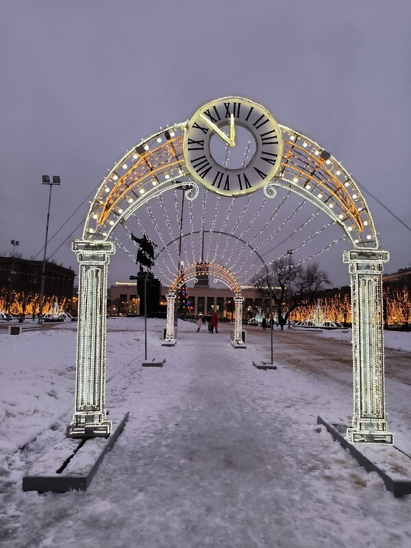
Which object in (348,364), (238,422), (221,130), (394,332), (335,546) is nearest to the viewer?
(335,546)

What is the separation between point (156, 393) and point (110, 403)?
1.38m

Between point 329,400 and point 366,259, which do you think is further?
point 329,400

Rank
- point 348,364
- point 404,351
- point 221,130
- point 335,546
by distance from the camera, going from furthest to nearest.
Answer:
point 404,351
point 348,364
point 221,130
point 335,546

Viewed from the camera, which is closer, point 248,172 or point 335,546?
point 335,546

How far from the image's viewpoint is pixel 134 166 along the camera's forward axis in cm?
596

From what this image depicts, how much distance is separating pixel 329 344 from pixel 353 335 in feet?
68.9

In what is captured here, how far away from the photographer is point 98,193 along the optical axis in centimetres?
573

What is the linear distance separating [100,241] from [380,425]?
514cm

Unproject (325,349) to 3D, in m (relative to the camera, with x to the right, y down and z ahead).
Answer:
(7.26, 4.55, 21.47)

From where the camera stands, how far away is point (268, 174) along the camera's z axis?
5391 millimetres

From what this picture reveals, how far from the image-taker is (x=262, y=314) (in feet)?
260

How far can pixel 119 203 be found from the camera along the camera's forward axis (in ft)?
19.6

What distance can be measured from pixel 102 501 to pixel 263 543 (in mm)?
1689

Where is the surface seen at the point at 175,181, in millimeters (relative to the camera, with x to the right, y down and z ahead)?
(-506, -1563, 6000)

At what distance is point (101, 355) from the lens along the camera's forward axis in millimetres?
5551

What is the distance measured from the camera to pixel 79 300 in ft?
17.9

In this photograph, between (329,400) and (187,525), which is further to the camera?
(329,400)

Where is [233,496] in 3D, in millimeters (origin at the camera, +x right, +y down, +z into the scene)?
(307, 2409, 3820)

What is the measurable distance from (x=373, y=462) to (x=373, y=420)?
926mm

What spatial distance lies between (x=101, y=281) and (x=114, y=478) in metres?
2.85

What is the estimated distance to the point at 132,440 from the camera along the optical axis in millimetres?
5438

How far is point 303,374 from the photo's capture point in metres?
11.9
